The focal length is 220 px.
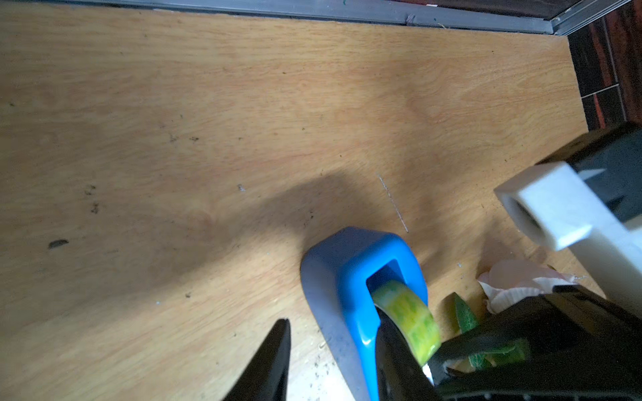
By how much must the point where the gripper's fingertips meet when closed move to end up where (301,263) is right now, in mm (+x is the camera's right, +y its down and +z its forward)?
(-18, -12, 53)

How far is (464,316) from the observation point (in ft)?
0.66

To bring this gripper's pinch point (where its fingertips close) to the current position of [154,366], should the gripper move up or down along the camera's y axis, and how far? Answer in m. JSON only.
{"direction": "down", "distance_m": 0.026}

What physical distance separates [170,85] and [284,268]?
0.12 m

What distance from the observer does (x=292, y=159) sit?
0.507ft

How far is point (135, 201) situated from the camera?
114 millimetres

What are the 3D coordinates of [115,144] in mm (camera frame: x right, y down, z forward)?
(-107, -27, 113)

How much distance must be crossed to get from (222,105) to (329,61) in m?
0.09

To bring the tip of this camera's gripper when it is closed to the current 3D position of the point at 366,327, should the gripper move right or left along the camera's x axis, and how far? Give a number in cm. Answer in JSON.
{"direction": "right", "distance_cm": 1.8}

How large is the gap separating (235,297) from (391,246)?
0.09 meters

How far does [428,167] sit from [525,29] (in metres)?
0.35

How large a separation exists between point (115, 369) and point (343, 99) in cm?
20.2

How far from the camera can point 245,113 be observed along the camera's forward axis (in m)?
0.14

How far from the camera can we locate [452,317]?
210mm

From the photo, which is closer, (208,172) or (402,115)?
(208,172)

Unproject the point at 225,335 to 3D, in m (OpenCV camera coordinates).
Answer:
(-0.058, 0.070, 0.126)

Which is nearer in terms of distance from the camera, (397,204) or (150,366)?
(150,366)

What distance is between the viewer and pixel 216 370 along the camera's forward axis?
122 millimetres

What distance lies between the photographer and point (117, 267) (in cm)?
10.9

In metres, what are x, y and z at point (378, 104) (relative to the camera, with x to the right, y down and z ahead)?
(0.043, -0.079, 0.195)

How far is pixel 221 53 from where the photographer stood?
0.462 ft

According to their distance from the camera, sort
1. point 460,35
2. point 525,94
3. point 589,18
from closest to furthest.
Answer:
point 460,35 < point 525,94 < point 589,18

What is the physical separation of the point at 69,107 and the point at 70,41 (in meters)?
0.03

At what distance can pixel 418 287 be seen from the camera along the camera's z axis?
0.13m

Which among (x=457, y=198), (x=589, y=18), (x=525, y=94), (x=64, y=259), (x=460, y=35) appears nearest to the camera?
(x=64, y=259)

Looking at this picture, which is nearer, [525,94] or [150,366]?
[150,366]

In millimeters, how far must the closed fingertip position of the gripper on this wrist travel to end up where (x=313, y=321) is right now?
60
